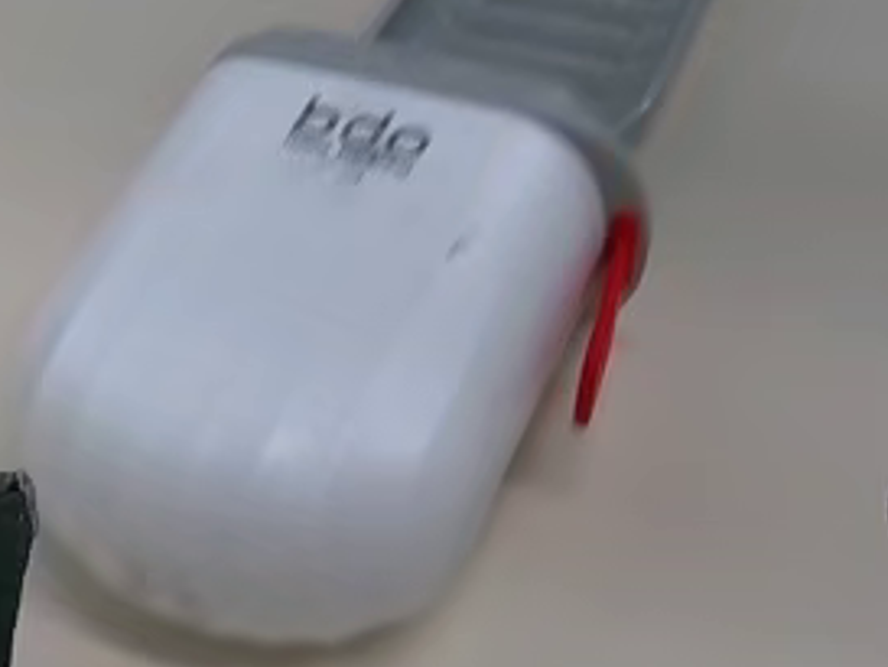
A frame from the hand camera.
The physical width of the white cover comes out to 62 mm.
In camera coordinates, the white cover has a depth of 157 mm.
